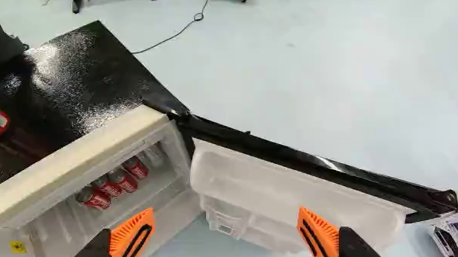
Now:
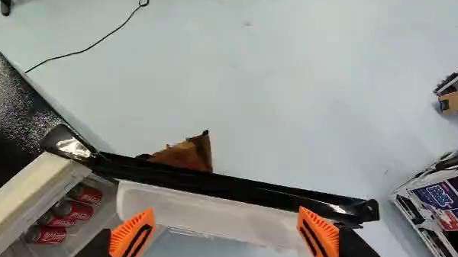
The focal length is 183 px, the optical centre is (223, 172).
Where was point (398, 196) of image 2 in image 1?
[436, 228]
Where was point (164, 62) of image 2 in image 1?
[210, 70]
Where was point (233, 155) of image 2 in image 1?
hidden
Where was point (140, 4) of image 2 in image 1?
[194, 19]
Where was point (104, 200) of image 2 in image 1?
[152, 175]
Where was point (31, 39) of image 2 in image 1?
hidden
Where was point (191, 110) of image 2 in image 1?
[230, 115]
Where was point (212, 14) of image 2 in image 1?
[259, 33]
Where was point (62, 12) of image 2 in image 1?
[125, 17]
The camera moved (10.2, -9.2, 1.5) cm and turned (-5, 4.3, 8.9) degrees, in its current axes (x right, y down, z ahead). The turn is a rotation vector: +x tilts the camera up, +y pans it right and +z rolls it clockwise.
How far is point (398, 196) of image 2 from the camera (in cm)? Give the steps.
Match in image 1: (436, 228)
Lens distortion: too large to triangulate
Estimated depth ≈ 102.3 cm
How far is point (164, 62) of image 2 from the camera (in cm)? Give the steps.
Match in image 1: (210, 70)
Lens distortion: small
Corrected for the turn = (210, 70) rotated by (5, -4.3, -8.9) degrees = (177, 51)
Parallax in x = 177 - 164 = 13 px
Pixels from centre = 177 - 223 = -46 px
Depth = (focal length × move right - pixels from centre × move ahead) / parallax = (183 × 10.2 - (-46) × 1.5) / 13 = (1866.6 - (-69)) / 13 = 1935.6 / 13 = 148.9 cm
